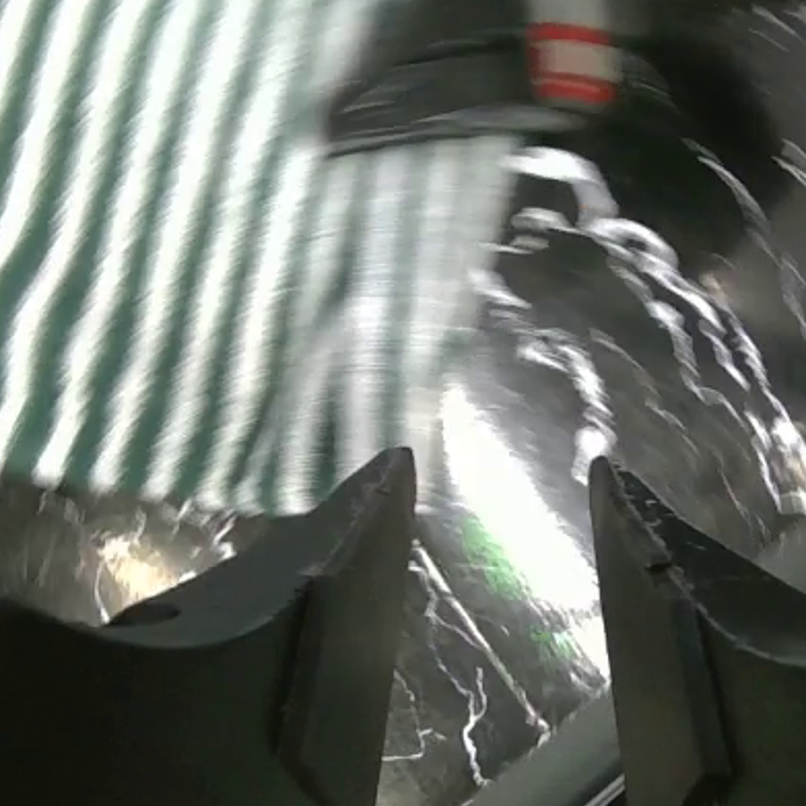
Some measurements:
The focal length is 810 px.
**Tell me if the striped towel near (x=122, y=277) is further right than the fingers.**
No.

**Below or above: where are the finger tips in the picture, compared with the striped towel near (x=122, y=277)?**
Below.

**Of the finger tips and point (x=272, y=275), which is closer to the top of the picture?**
Point (x=272, y=275).

